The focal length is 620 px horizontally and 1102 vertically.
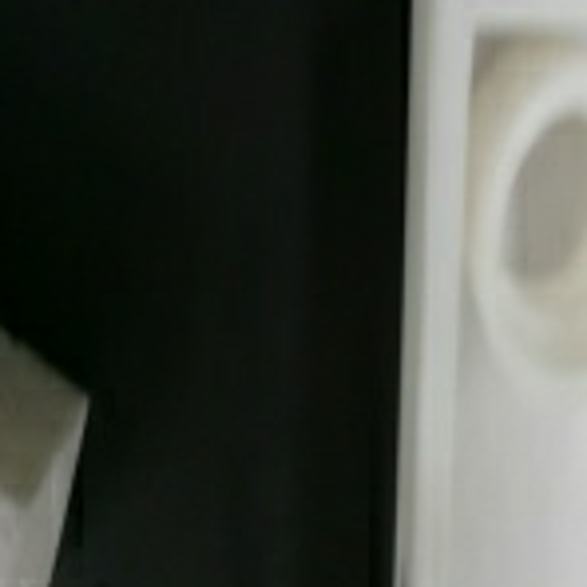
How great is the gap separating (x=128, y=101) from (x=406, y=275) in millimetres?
62

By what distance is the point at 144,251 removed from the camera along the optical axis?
140mm

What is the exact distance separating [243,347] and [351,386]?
25 mm

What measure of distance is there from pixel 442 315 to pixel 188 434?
66mm

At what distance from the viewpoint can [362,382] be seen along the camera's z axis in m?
0.140

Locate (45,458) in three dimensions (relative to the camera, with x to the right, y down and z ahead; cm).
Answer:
(-4.9, 1.8, 12.9)

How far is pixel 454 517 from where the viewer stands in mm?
144

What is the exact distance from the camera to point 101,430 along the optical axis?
0.486ft

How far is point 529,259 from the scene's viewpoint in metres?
0.129

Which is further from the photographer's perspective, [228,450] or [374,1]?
[228,450]

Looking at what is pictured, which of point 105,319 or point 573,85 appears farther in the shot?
point 105,319

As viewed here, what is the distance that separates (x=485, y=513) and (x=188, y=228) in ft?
0.253

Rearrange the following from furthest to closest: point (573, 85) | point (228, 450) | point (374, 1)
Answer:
point (228, 450), point (374, 1), point (573, 85)

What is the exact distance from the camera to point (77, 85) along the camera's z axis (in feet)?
0.442

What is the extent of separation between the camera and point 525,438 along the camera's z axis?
0.139 metres

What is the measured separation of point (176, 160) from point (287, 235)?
0.082 ft

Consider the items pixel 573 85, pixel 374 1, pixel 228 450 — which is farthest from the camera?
pixel 228 450

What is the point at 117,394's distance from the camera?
14.6cm

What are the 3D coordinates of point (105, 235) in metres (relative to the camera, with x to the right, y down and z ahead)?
(-0.041, -0.007, 0.140)

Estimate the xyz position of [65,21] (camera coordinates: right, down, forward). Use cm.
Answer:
(-4.6, -3.1, 13.3)

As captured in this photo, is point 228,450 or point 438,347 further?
point 228,450

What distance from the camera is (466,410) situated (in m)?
0.139

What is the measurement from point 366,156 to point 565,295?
0.141 feet
